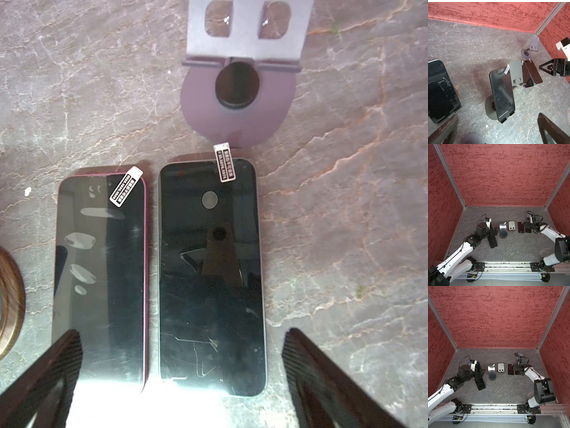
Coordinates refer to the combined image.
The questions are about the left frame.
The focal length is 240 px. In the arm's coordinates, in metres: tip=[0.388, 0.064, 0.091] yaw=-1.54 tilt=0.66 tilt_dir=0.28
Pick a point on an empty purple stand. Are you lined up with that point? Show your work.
Empty purple stand: at (239, 96)
Going straight down, the gripper lands at: (195, 305)
Error right in the picture ~ 0.035 m
Error up in the picture ~ 0.140 m
Picture right, in the arm's axes = (cos(yaw), sin(yaw)) = (cos(-1.54), sin(-1.54)) = (0.031, -1.000)
Picture up, in the arm's axes = (-sin(yaw), cos(yaw)) = (1.000, 0.031)
Move = error right * picture right + error up * picture up = 0.035 * (0.031, -1.000) + 0.140 * (1.000, 0.031) = (0.141, -0.031) m
Goal = tip + move = (0.388, 0.064) + (0.141, -0.031) = (0.529, 0.033) m
Length of the move = sqrt(0.141**2 + (-0.031)**2) = 0.144 m
Lined up (within 0.02 m)? 0.144 >= 0.02, so no
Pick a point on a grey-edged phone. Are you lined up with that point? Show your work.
Grey-edged phone: at (211, 281)
Going straight down, the gripper lands at: (195, 305)
Error right in the picture ~ 0.011 m
Error up in the picture ~ 0.015 m
Picture right, in the arm's axes = (cos(yaw), sin(yaw)) = (cos(-1.54), sin(-1.54)) = (0.031, -1.000)
Picture up, in the arm's axes = (-sin(yaw), cos(yaw)) = (1.000, 0.031)
Move = error right * picture right + error up * picture up = 0.011 * (0.031, -1.000) + 0.015 * (1.000, 0.031) = (0.015, -0.011) m
Goal = tip + move = (0.388, 0.064) + (0.015, -0.011) = (0.403, 0.053) m
Length of the move = sqrt(0.015**2 + (-0.011)**2) = 0.019 m
Lined up (within 0.02 m)? 0.019 < 0.02, so yes
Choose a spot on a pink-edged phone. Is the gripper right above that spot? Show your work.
Pink-edged phone: at (99, 281)
Going straight down, the gripper lands at: (195, 305)
Error right in the picture ~ -0.070 m
Error up in the picture ~ 0.014 m
Picture right, in the arm's axes = (cos(yaw), sin(yaw)) = (cos(-1.54), sin(-1.54)) = (0.031, -1.000)
Picture up, in the arm's axes = (-sin(yaw), cos(yaw)) = (1.000, 0.031)
Move = error right * picture right + error up * picture up = -0.070 * (0.031, -1.000) + 0.014 * (1.000, 0.031) = (0.012, 0.070) m
Goal = tip + move = (0.388, 0.064) + (0.012, 0.070) = (0.400, 0.134) m
Length of the move = sqrt(0.012**2 + 0.070**2) = 0.071 m
Lined up (within 0.02 m)? 0.071 >= 0.02, so no
